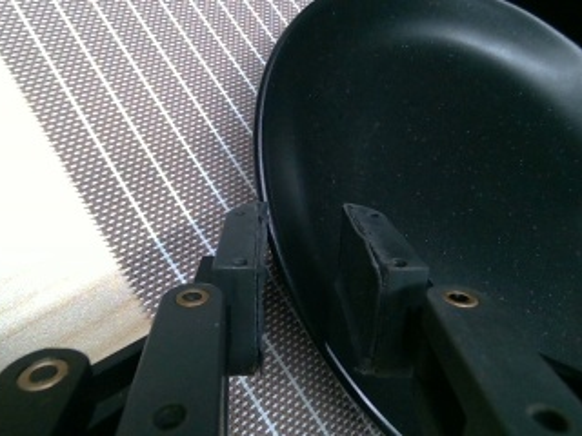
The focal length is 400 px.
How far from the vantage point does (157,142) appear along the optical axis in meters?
0.130

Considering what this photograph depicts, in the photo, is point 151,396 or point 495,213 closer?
point 151,396

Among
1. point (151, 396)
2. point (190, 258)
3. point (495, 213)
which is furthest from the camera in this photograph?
point (495, 213)

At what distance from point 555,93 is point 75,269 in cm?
20.2

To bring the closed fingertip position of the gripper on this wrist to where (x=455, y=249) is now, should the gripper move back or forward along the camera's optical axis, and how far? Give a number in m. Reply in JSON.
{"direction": "forward", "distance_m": 0.023}

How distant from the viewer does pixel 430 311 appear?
67 mm

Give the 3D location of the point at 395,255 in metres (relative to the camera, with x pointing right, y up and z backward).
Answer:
(0.020, -0.007, -0.076)

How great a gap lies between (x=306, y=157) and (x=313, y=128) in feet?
0.038

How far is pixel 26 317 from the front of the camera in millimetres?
97

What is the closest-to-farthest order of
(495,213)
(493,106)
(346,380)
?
(346,380) → (495,213) → (493,106)

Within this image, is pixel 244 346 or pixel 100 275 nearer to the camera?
pixel 244 346

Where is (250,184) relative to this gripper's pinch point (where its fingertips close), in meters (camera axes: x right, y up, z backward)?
(-0.018, 0.019, -0.025)

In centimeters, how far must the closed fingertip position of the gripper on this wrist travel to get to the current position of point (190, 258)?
3.5

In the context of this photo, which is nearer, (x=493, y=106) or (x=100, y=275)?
(x=100, y=275)

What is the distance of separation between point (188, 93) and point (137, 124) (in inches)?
0.93

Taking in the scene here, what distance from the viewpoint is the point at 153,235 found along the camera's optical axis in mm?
118

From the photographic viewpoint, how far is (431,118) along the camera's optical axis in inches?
6.36

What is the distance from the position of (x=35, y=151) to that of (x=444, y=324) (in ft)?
0.386

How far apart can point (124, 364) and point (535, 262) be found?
0.143 metres

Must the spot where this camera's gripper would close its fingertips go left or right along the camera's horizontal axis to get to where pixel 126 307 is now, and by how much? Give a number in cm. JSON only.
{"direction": "left", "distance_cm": 5.0}

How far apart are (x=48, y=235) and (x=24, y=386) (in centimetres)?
6.6

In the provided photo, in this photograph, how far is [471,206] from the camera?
15.0cm

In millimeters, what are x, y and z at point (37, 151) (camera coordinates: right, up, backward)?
(-76, 20, -113)

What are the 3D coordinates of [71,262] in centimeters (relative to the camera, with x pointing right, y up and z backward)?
(-6.1, -1.2, -10.6)

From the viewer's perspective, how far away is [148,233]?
0.385ft

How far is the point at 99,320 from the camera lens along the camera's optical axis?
10.3cm

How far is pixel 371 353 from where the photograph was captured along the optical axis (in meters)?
0.078
